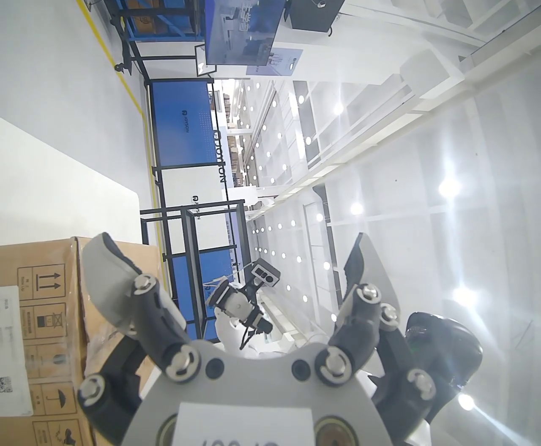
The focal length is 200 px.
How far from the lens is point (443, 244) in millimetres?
3851

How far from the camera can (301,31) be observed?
2735 millimetres

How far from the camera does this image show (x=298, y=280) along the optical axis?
23.981 ft

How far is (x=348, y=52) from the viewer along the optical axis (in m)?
3.007

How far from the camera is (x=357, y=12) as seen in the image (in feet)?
9.096

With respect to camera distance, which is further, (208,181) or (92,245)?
(208,181)

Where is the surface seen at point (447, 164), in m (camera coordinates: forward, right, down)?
(3.721, 3.668, -1.215)

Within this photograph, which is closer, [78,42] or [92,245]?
[92,245]

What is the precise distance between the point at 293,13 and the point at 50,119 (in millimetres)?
3067

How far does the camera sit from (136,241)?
0.776m

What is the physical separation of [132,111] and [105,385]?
3.266 metres

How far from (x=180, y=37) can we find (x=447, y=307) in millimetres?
6436

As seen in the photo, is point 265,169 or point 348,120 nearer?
point 348,120

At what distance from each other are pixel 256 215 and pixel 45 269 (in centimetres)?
726.9

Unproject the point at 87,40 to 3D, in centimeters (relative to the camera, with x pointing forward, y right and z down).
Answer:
(157.5, -150.2, -163.4)

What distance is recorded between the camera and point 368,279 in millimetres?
89

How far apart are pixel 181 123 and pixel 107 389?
369.4 centimetres

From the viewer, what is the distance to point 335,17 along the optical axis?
2562mm

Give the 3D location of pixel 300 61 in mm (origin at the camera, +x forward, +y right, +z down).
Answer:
(3082, 658, -2597)

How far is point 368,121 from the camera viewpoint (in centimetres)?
440.0

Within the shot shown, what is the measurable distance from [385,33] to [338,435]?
185.84 inches

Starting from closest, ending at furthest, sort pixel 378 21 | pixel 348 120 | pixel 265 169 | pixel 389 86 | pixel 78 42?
pixel 78 42 → pixel 378 21 → pixel 389 86 → pixel 348 120 → pixel 265 169

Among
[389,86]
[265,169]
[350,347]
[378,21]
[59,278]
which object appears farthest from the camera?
[265,169]
